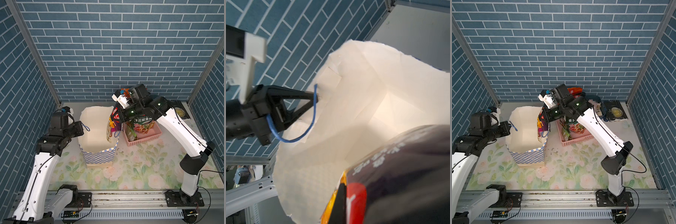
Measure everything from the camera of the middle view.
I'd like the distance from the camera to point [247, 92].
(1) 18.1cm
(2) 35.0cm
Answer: (1) 18.1cm
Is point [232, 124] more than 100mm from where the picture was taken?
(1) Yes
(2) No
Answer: (1) Yes
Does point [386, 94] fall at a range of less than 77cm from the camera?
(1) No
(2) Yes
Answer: (2) Yes
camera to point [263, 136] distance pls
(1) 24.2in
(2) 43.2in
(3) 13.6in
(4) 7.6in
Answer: (4) 7.6in
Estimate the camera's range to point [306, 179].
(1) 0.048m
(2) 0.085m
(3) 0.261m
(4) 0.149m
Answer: (3) 0.261m
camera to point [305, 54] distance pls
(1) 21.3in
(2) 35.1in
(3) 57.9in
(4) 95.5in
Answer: (1) 21.3in
